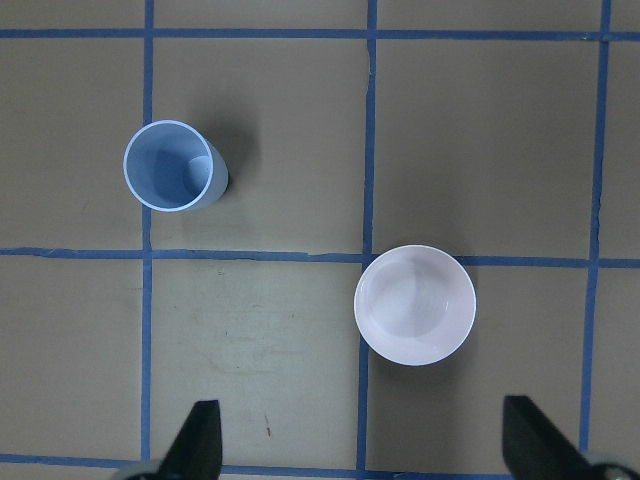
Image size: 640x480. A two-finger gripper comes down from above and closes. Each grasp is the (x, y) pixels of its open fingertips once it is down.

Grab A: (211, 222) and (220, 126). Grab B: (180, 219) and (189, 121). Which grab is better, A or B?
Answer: B

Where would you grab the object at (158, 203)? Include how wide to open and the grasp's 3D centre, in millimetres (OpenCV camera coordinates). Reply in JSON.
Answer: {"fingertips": [[160, 215], [189, 122]], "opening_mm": 90, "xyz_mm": [-136, -67, 428]}

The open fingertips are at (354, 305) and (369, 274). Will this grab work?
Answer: No

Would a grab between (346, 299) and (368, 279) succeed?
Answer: No

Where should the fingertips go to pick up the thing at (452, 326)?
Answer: [[341, 333], [386, 301]]

